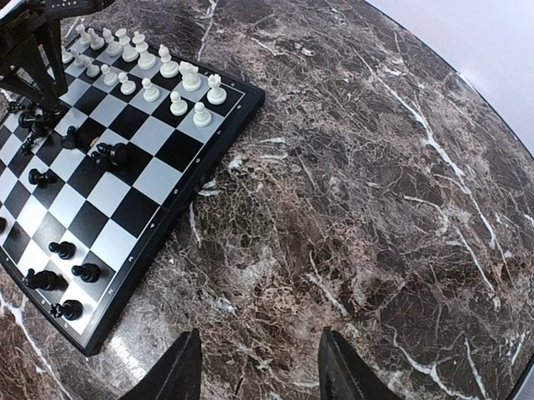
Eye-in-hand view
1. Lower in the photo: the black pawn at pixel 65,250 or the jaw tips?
The jaw tips
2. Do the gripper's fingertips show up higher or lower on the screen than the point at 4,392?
Higher
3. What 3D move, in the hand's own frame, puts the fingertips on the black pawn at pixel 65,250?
Left by 15.9 centimeters, down by 3.4 centimeters, forward by 9.6 centimeters
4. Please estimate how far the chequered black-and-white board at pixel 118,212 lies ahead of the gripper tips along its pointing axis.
12.7 centimeters
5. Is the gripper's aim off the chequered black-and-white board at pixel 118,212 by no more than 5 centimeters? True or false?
False
